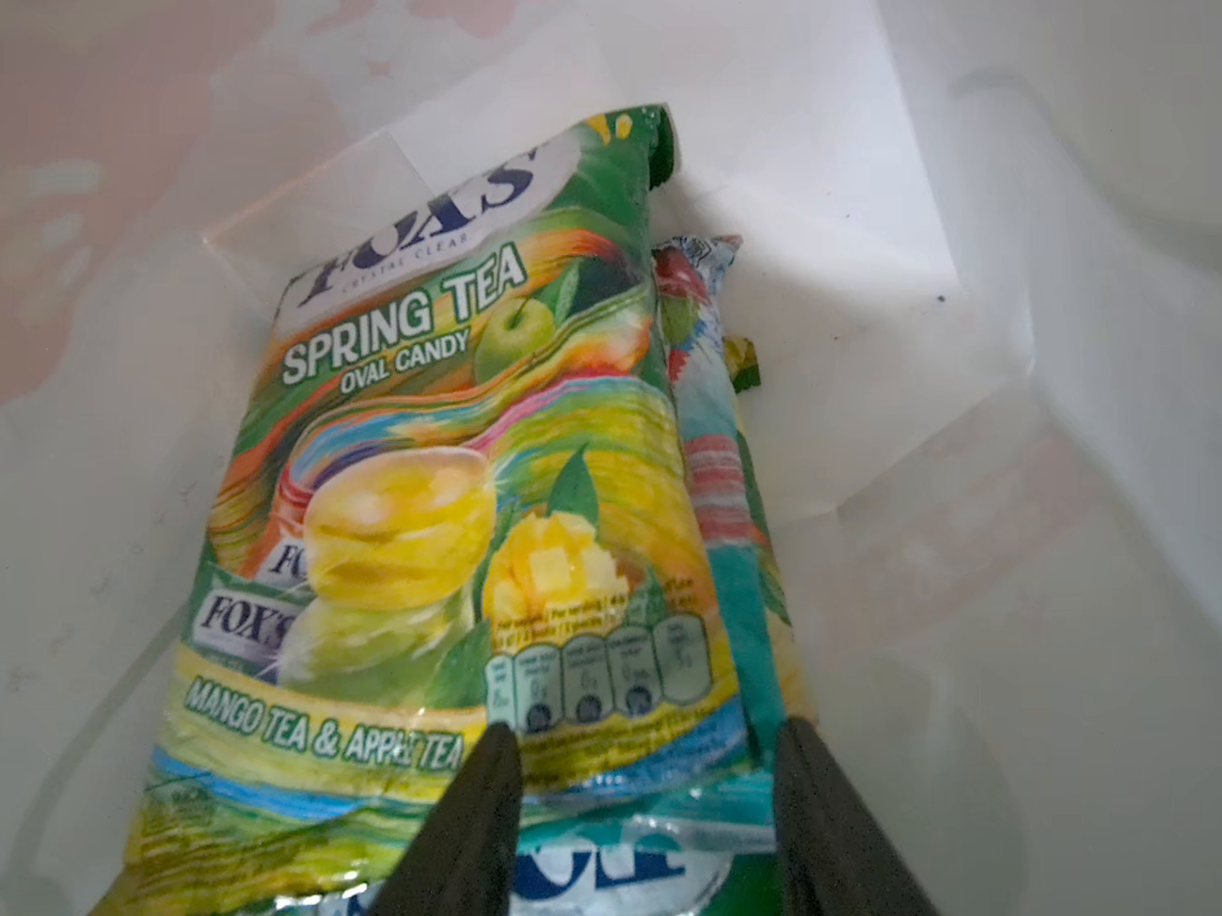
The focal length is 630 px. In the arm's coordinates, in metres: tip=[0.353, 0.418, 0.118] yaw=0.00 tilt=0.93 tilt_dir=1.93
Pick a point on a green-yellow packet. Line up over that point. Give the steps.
Green-yellow packet: pixel (442, 469)
Where the gripper would land: (660, 749)
Gap right in the image ≈ -0.053 m
Gap up in the image ≈ 0.050 m
Image right, in the arm's axes = (cos(yaw), sin(yaw)) = (cos(0.00), sin(0.00)) = (1.000, 0.000)
Image up, in the arm's axes = (-sin(yaw), cos(yaw)) = (0.000, 1.000)
Move = gap right * image right + gap up * image up = -0.053 * (1.000, 0.000) + 0.050 * (0.000, 1.000) = (-0.053, 0.050) m
Goal = tip + move = (0.353, 0.418) + (-0.053, 0.050) = (0.300, 0.468) m
Length of the move = sqrt((-0.053)^2 + 0.050^2) = 0.073 m
Already lined up (within 0.02 m)? 0.073 >= 0.02, so no
